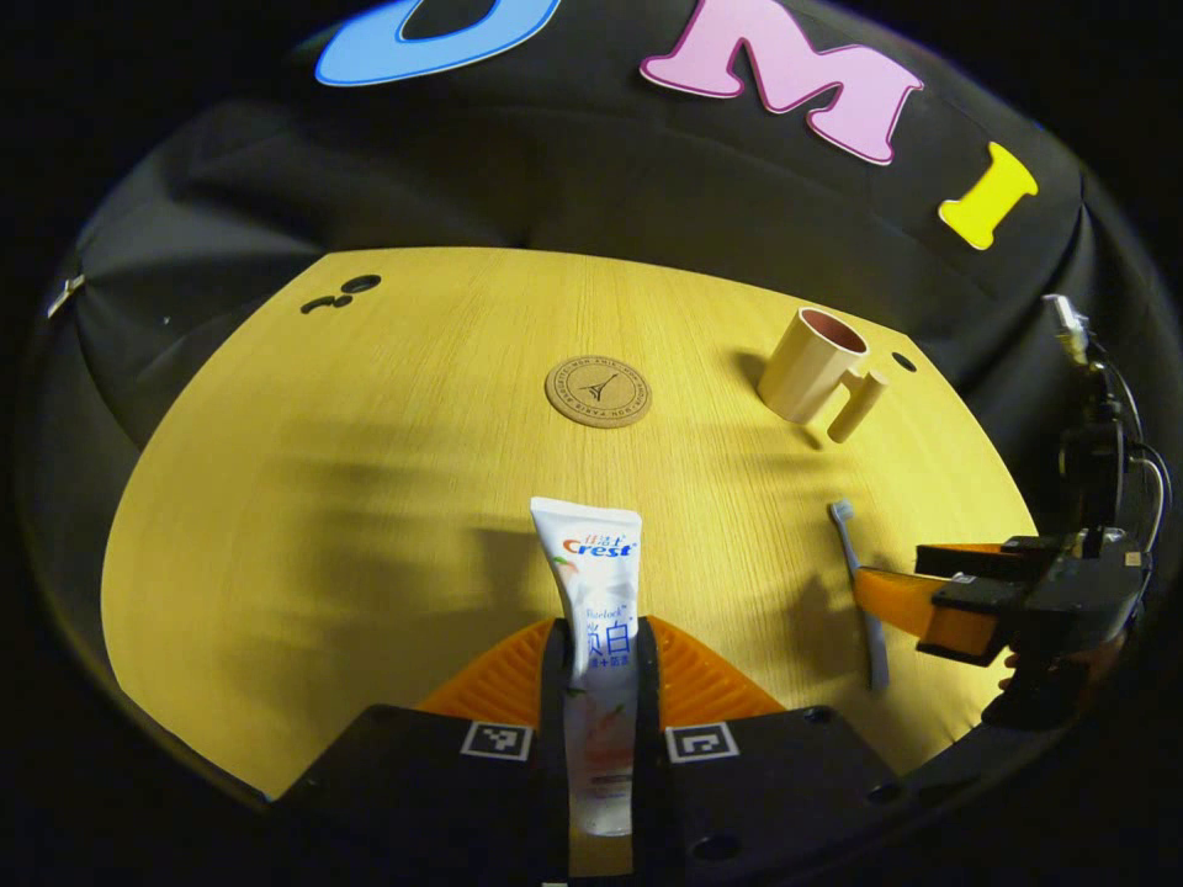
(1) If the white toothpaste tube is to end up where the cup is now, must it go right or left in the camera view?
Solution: right
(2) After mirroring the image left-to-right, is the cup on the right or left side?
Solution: left
